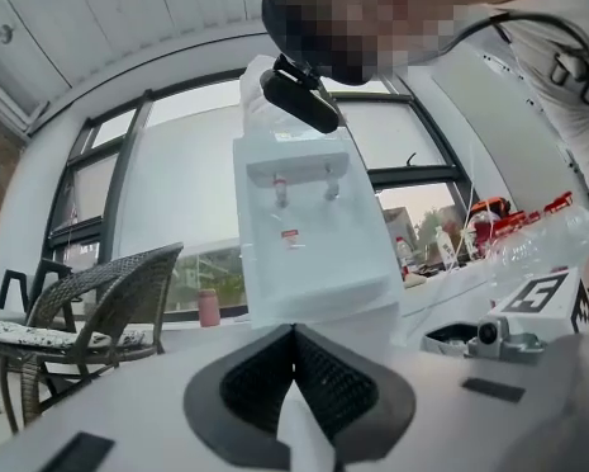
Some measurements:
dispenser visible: true
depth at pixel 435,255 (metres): 1.10
